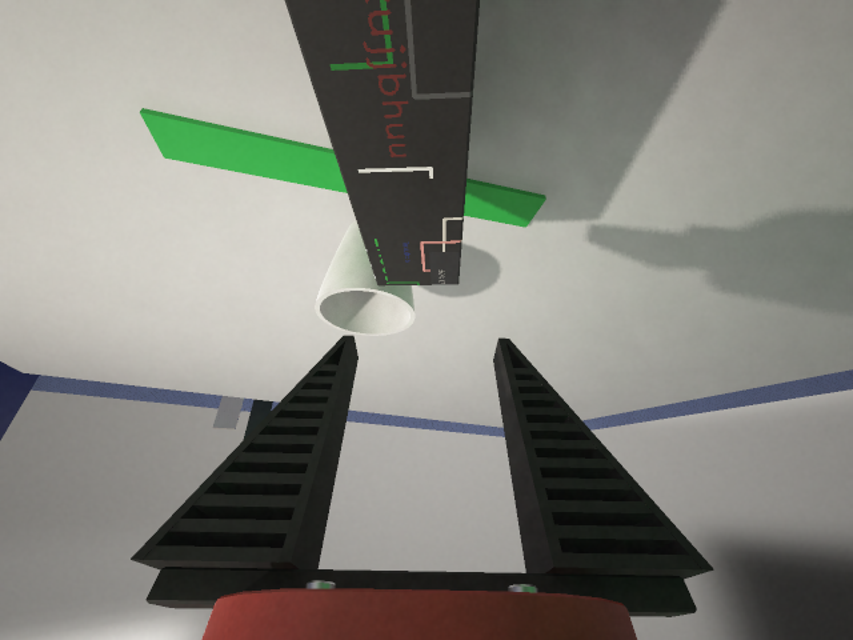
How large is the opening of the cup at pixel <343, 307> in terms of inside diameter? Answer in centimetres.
6.3

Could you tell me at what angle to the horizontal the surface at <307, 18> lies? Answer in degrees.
0

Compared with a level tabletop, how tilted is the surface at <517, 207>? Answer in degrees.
0

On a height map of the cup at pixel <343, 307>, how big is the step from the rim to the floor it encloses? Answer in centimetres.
6.4

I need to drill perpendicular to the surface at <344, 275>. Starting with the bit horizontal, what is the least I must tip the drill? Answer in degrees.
8

